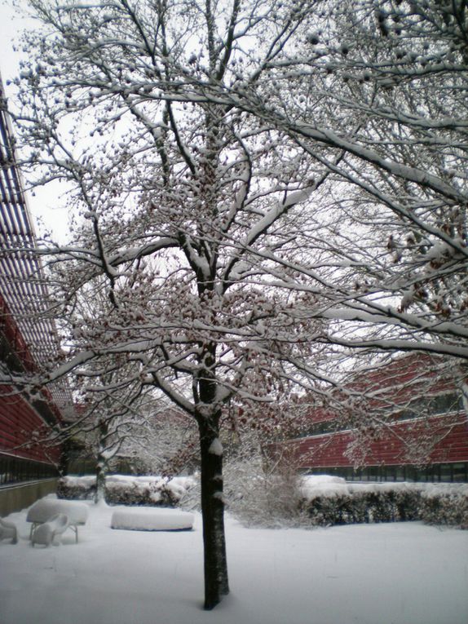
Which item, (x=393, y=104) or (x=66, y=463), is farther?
(x=66, y=463)

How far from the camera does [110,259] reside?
25.5ft

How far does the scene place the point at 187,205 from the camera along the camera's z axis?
7.08 metres

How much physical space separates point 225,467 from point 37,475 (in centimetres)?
1154

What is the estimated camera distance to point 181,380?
16062 mm

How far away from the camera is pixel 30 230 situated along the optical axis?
372 inches

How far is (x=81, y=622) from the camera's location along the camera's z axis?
6.62 m

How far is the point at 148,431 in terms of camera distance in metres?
25.7

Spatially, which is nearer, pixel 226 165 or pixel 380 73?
pixel 380 73

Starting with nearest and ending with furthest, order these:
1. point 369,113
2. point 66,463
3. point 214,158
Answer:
1. point 369,113
2. point 214,158
3. point 66,463

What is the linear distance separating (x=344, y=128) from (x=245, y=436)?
1581 centimetres

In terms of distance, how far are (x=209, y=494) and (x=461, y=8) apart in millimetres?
6762

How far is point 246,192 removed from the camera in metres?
7.84

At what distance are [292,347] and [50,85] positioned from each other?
4594mm

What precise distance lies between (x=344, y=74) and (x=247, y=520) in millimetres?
15549

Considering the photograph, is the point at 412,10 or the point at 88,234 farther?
the point at 88,234

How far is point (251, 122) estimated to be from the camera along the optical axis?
8.09 meters

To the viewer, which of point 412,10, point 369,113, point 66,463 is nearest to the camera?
point 412,10

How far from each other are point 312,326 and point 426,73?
3167 mm

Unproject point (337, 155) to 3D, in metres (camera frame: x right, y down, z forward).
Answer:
(1.51, -2.28, 7.49)

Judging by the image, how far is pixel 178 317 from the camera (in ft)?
19.7

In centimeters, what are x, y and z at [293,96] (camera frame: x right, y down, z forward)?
(69, -252, 602)

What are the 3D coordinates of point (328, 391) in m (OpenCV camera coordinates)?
(1.28, 1.07, 6.93)
